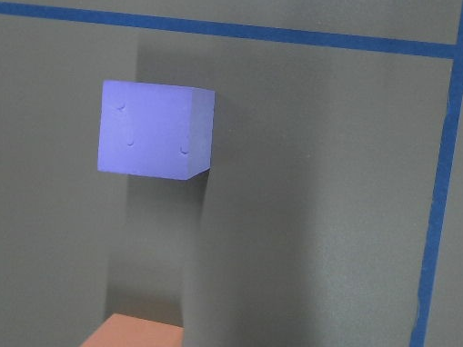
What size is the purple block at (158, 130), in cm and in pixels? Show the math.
Real span ≈ 7.9 cm
Edges: (101, 125), (211, 135)
Span in pixels = √((211 − 101)² + (135 − 125)²) = 110 px
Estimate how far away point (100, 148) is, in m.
0.276
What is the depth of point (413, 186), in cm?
30.8
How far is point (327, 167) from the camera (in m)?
0.316
